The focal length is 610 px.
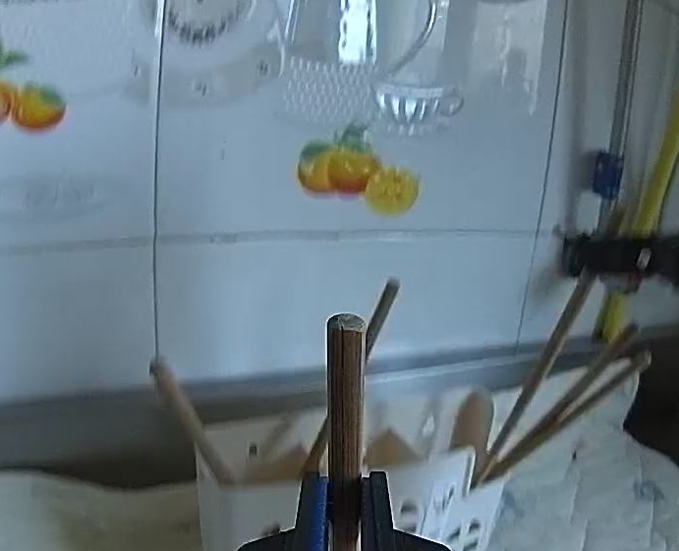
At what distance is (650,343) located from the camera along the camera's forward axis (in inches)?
24.47

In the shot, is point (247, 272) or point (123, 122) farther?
point (247, 272)

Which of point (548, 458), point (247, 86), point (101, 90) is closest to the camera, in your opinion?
point (101, 90)

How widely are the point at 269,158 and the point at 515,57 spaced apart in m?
0.23

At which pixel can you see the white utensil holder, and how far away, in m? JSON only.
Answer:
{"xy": [243, 503], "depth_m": 0.278}

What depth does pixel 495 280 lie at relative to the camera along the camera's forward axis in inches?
20.81

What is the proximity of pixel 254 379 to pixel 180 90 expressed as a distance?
0.22 m

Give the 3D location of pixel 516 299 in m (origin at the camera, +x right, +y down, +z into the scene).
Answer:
(0.164, 0.020, 0.545)

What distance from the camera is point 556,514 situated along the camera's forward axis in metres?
0.48

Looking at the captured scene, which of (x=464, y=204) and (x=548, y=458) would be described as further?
(x=548, y=458)

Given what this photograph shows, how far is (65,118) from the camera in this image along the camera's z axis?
1.139ft

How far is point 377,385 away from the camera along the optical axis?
0.48 m

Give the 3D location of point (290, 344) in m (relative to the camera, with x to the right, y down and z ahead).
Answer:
(-0.038, 0.053, 0.463)

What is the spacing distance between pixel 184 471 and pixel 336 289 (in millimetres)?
181

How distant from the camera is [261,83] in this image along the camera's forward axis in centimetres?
39.4

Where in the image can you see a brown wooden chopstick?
[344,410]

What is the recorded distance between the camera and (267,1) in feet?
1.24

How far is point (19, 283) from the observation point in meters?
0.36

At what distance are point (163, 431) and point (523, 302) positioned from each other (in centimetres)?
34.0
